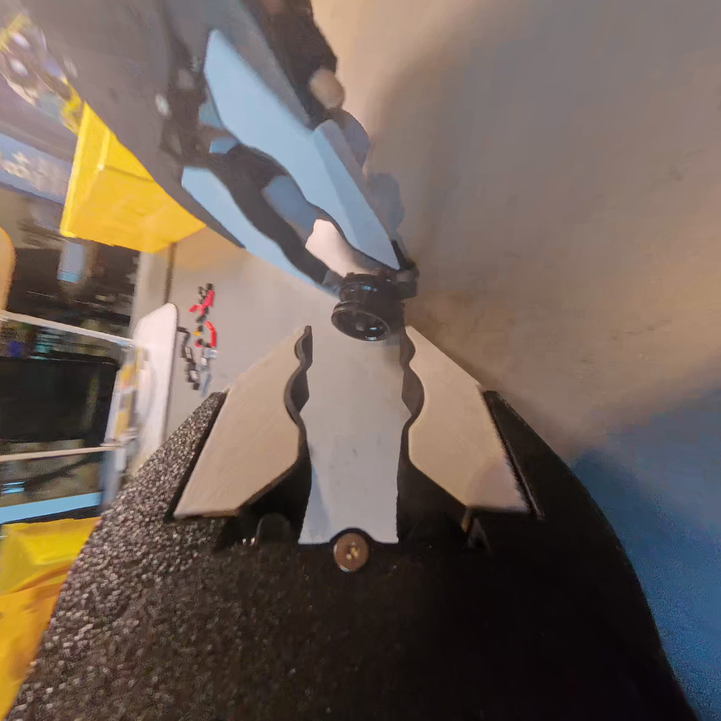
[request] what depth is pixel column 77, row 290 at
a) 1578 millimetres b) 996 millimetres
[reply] a
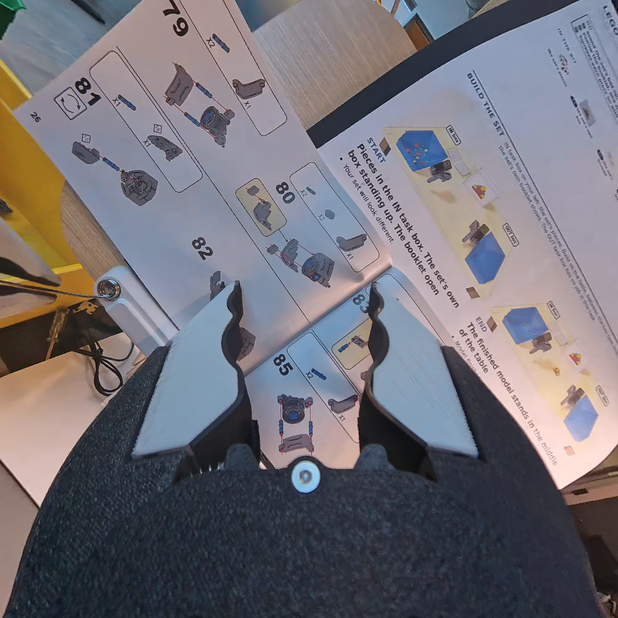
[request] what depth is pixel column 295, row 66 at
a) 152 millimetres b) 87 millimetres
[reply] a
